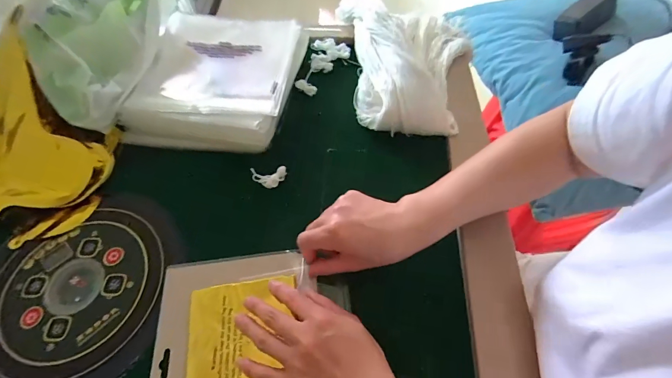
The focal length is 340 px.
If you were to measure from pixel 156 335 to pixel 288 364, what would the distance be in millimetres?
150

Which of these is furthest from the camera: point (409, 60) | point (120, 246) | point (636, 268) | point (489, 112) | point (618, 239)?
point (489, 112)

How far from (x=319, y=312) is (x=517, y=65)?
2.280ft

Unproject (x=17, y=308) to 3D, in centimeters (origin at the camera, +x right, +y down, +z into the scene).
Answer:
(-34.1, 12.7, 36.8)

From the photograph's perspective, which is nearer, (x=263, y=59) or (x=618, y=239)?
(x=618, y=239)

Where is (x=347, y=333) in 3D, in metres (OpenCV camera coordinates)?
(0.010, 0.122, 0.291)

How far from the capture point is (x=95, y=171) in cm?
43.6

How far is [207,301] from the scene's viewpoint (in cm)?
35.4

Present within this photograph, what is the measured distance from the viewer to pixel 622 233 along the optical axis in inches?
9.89

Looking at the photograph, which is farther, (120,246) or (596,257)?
(120,246)

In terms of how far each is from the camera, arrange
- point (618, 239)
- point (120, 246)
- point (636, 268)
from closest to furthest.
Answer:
point (636, 268) → point (618, 239) → point (120, 246)

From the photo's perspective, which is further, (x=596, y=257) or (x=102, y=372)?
(x=102, y=372)

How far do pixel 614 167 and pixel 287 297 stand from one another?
29.4cm

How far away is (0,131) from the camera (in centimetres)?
45.0

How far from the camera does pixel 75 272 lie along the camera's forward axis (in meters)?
0.394

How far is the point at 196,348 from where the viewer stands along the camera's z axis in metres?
0.332

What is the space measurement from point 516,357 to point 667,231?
0.178 meters

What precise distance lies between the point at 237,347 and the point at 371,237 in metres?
0.170

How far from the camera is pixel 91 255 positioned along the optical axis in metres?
0.399

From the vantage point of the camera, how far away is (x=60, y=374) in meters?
0.333

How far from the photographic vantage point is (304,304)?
0.320m

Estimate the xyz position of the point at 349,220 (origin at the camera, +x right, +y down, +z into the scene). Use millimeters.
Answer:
(13, 29, 313)

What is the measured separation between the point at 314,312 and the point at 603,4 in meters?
0.847
